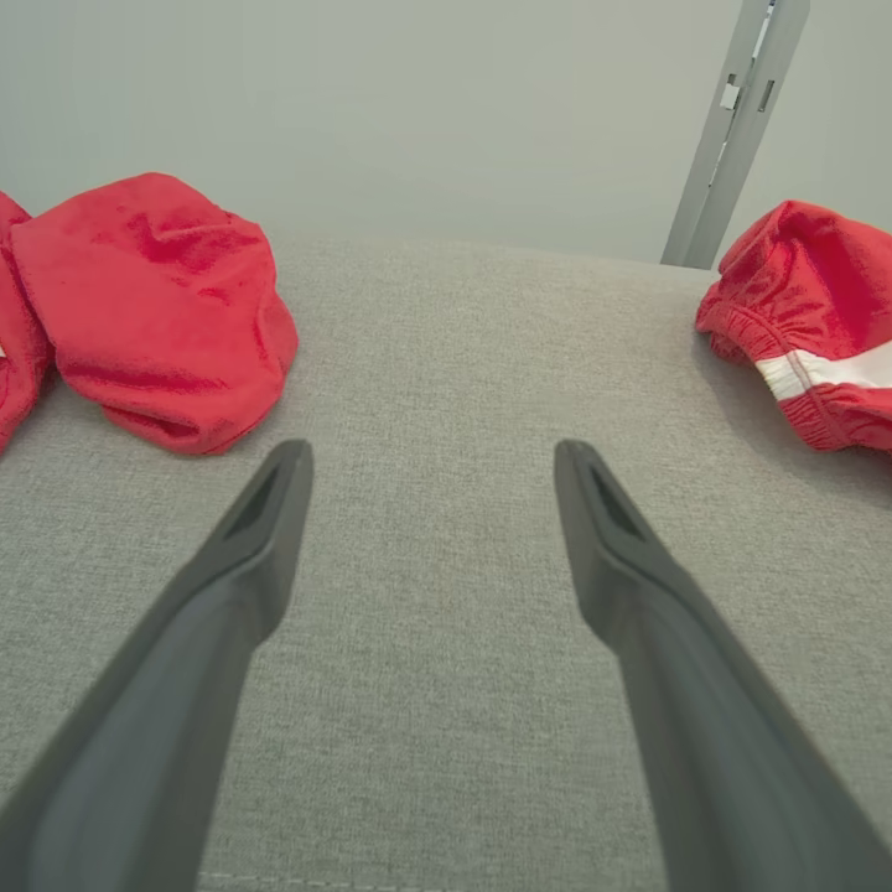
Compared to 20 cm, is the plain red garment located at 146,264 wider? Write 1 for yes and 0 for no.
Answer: 0
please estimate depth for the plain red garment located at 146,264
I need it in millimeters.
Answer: About 308 mm from the camera.
